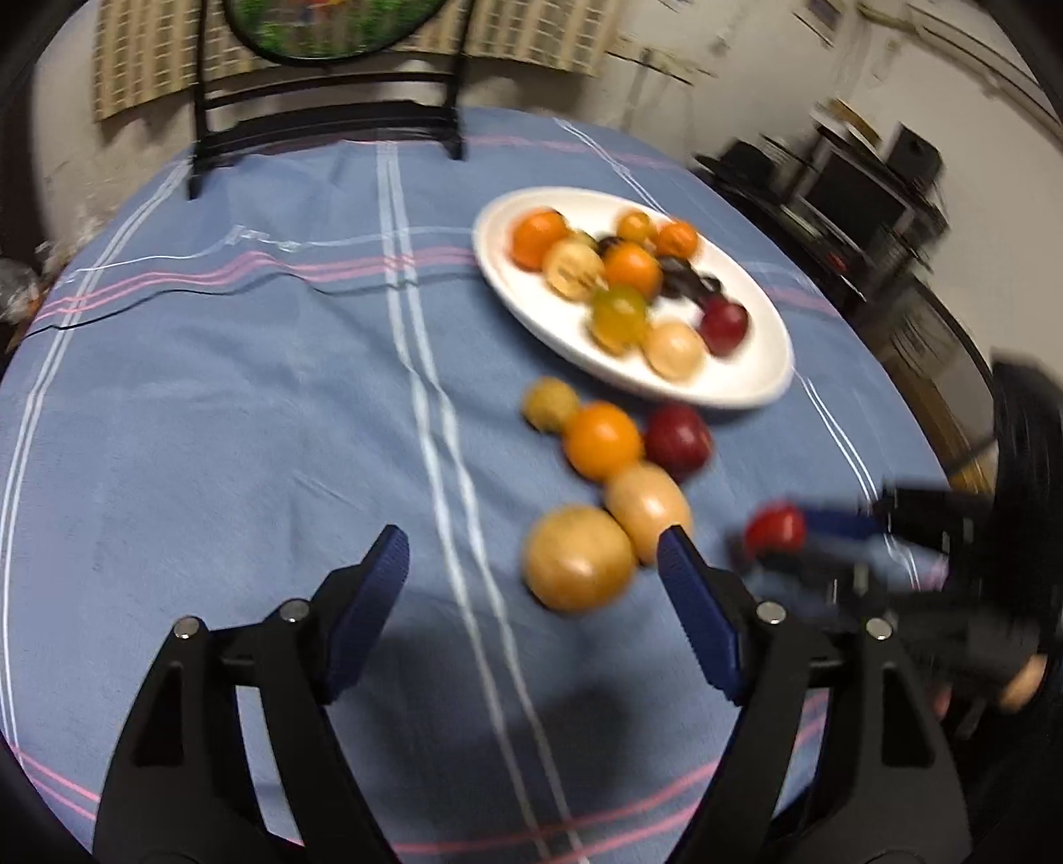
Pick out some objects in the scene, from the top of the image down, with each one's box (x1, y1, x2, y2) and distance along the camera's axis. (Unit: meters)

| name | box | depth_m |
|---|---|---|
| black stand | [189, 0, 476, 199] | 0.406 |
| white plate | [473, 187, 793, 409] | 0.268 |
| orange fruit | [510, 209, 570, 271] | 0.255 |
| orange fruit | [615, 209, 657, 245] | 0.317 |
| orange fruit | [656, 221, 700, 261] | 0.313 |
| beige egg | [543, 238, 605, 302] | 0.252 |
| orange fruit | [604, 242, 662, 301] | 0.244 |
| yellow-brown round fruit | [588, 285, 648, 356] | 0.229 |
| dark red fruit | [698, 294, 749, 357] | 0.258 |
| beige egg | [642, 319, 706, 383] | 0.232 |
| yellow-brown round fruit | [522, 378, 580, 433] | 0.198 |
| orange fruit | [562, 402, 643, 482] | 0.184 |
| dark red fruit | [644, 404, 713, 483] | 0.190 |
| yellow-brown round fruit | [605, 462, 693, 565] | 0.161 |
| dark red fruit | [743, 503, 807, 558] | 0.150 |
| yellow-brown round fruit | [524, 506, 636, 613] | 0.144 |

